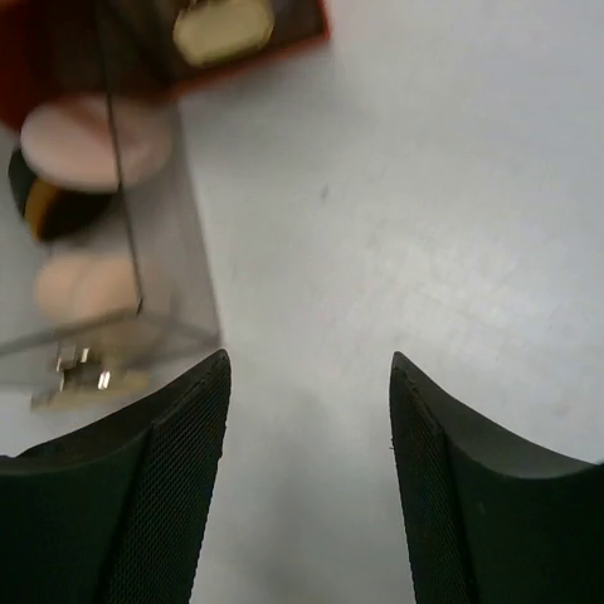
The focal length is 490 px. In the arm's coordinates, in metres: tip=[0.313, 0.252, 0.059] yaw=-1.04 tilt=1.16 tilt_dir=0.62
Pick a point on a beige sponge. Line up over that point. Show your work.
Beige sponge: pixel (83, 285)
Going straight down, the gripper lands at: (338, 383)
Gap right in the image ≈ -0.091 m
Gap up in the image ≈ 0.033 m
Image right, in the arm's axes = (cos(yaw), sin(yaw)) = (cos(-1.04), sin(-1.04)) = (0.506, -0.862)
Image up, in the arm's axes = (-sin(yaw), cos(yaw)) = (0.862, 0.506)
Move = gap right · image right + gap up · image up = -0.091 · (0.506, -0.862) + 0.033 · (0.862, 0.506) = (-0.018, 0.095) m
Target = tip + move = (0.313, 0.252) + (-0.018, 0.095) = (0.295, 0.347) m
Distance to move = √((-0.018)² + 0.095²) = 0.097 m
Lined up already (within 0.02 m)? 0.097 ≥ 0.02, so no
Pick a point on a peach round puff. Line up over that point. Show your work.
Peach round puff: pixel (83, 135)
Going straight down, the gripper lands at: (338, 383)
Gap right in the image ≈ -0.101 m
Gap up in the image ≈ 0.101 m
Image right, in the arm's axes = (cos(yaw), sin(yaw)) = (cos(-1.04), sin(-1.04)) = (0.506, -0.862)
Image up, in the arm's axes = (-sin(yaw), cos(yaw)) = (0.862, 0.506)
Move = gap right · image right + gap up · image up = -0.101 · (0.506, -0.862) + 0.101 · (0.862, 0.506) = (0.036, 0.138) m
Target = tip + move = (0.313, 0.252) + (0.036, 0.138) = (0.349, 0.390) m
Distance to move = √(0.036² + 0.138²) = 0.143 m
Lined up already (within 0.02 m)? 0.143 ≥ 0.02, so no
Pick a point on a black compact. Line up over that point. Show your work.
Black compact: pixel (49, 209)
Going straight down, the gripper lands at: (338, 383)
Gap right in the image ≈ -0.119 m
Gap up in the image ≈ 0.072 m
Image right, in the arm's axes = (cos(yaw), sin(yaw)) = (cos(-1.04), sin(-1.04)) = (0.506, -0.862)
Image up, in the arm's axes = (-sin(yaw), cos(yaw)) = (0.862, 0.506)
Move = gap right · image right + gap up · image up = -0.119 · (0.506, -0.862) + 0.072 · (0.862, 0.506) = (0.002, 0.139) m
Target = tip + move = (0.313, 0.252) + (0.002, 0.139) = (0.315, 0.391) m
Distance to move = √(0.002² + 0.139²) = 0.139 m
Lined up already (within 0.02 m)? 0.139 ≥ 0.02, so no
